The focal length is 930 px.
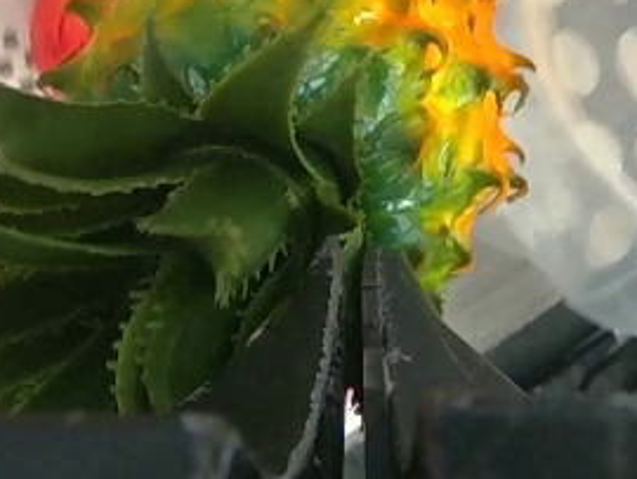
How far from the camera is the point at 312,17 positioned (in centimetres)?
16.0

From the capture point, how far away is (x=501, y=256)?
546mm

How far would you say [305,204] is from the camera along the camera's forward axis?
15.9 centimetres

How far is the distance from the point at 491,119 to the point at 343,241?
0.144 ft

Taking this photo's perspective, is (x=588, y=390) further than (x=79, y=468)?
Yes

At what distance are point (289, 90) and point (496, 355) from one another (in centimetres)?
43.1

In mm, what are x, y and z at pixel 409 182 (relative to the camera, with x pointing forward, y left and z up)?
(162, -16, 10)

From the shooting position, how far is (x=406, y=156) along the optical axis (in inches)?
6.36

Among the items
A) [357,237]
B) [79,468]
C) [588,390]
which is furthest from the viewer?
[588,390]

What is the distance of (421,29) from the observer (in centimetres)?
16.7

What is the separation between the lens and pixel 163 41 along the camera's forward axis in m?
0.168

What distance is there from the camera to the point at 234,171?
0.158 metres

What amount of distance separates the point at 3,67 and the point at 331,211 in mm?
294

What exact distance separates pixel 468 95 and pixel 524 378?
0.436m

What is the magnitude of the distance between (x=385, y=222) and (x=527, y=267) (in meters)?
0.410

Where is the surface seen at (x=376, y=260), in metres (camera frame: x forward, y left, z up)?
(0.136, -0.009, -0.003)

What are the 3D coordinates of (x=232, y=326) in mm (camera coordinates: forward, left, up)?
(147, 13, -13)

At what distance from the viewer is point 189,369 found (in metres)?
0.141

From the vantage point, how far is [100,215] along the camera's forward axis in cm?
16.0

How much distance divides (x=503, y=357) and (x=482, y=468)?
1.782ft

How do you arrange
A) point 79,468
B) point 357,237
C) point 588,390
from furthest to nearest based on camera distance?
point 588,390, point 357,237, point 79,468

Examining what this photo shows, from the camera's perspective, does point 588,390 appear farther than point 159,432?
Yes
